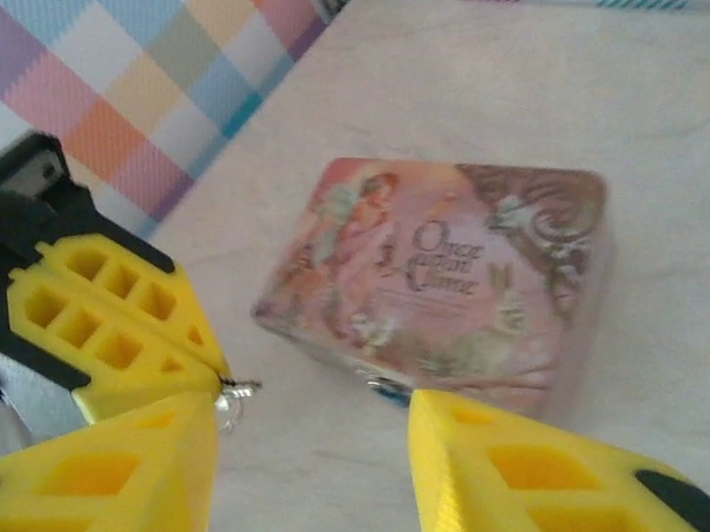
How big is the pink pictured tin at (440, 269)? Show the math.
True size: about 23.8 cm
Edge pixels: (294, 239), (587, 299)
Size in the image = sqrt((587 - 294)^2 + (299 - 239)^2) = 299 px
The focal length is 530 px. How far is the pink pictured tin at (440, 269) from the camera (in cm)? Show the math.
Distance from the camera = focal length * true size / size in the image = 530 * 23.8 / 299 = 42.2 cm
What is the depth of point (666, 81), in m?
0.471
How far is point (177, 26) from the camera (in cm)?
74.8
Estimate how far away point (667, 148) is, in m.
0.436
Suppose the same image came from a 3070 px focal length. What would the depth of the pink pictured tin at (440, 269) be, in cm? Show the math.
Distance from the camera = focal length * true size / size in the image = 3070 * 23.8 / 299 = 244.4 cm
